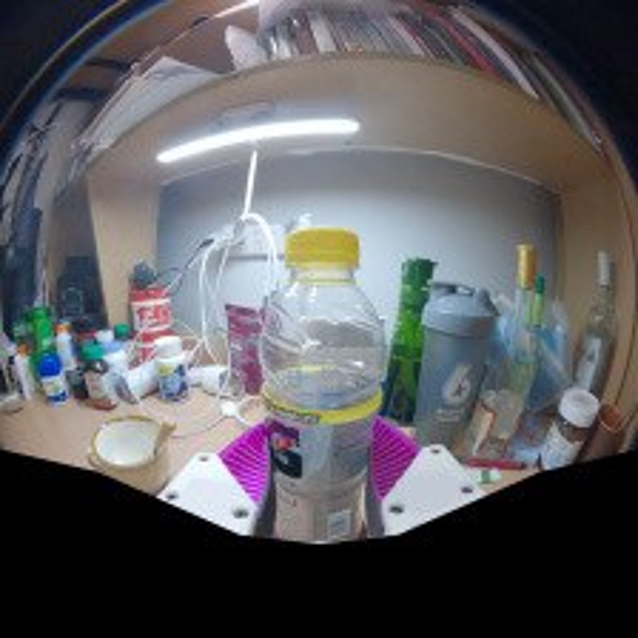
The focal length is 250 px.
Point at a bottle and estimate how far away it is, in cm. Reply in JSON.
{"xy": [323, 385], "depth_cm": 9.1}
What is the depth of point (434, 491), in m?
0.063
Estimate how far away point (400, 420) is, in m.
0.379
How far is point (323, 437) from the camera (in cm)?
9.3
